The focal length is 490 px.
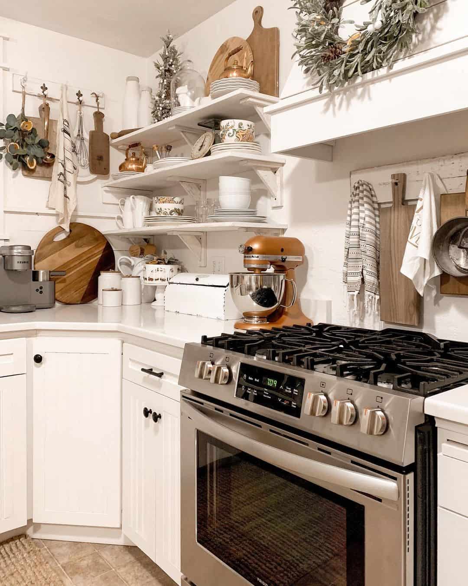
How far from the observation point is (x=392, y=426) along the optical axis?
0.92 metres

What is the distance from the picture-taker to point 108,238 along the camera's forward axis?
2961 mm

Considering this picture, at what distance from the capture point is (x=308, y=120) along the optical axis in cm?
153

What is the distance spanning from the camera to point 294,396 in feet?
3.66

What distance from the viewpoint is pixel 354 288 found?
1.69m

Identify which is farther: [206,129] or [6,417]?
[206,129]

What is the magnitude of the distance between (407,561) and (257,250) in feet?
3.58

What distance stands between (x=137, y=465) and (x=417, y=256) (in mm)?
1301

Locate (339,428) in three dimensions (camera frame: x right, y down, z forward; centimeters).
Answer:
(22, 28, 101)

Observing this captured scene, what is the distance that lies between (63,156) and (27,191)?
282mm

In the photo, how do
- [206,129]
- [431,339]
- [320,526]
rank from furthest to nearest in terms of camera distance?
1. [206,129]
2. [431,339]
3. [320,526]

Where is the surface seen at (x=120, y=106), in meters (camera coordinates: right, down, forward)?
(-0.70, -1.15, 3.02)

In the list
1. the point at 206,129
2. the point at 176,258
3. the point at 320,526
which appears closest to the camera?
the point at 320,526

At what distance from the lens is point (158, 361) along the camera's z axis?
176cm

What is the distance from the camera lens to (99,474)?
205 centimetres

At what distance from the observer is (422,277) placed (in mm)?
1498

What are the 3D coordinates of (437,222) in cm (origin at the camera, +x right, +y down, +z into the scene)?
(62, -22, 150)

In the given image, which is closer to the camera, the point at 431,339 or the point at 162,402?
the point at 431,339

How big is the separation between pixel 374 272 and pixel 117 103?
2.11m

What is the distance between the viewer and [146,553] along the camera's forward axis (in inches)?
73.0

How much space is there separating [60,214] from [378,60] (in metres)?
1.96

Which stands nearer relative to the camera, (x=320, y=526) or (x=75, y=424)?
(x=320, y=526)

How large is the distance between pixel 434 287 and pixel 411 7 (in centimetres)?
79
